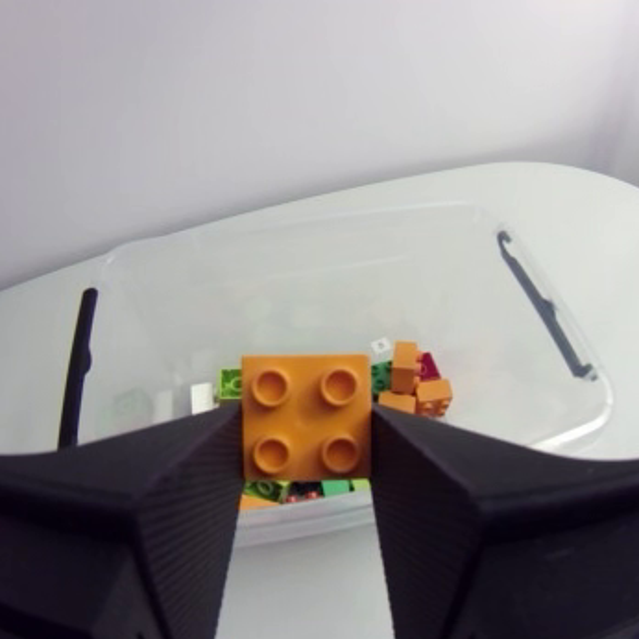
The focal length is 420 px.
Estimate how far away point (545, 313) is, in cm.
23.3
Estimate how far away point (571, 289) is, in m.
0.459
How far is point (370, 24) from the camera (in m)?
0.436
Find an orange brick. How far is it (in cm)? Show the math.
Pixel: (305, 390)
Opposite edges: (306, 357), (306, 479)
Apparent size = 479 − 357 = 122 px
Actual size ≈ 3.2 cm
Depth = focal length × actual size / apparent size = 420 × 3.2 / 122 = 11.0 cm
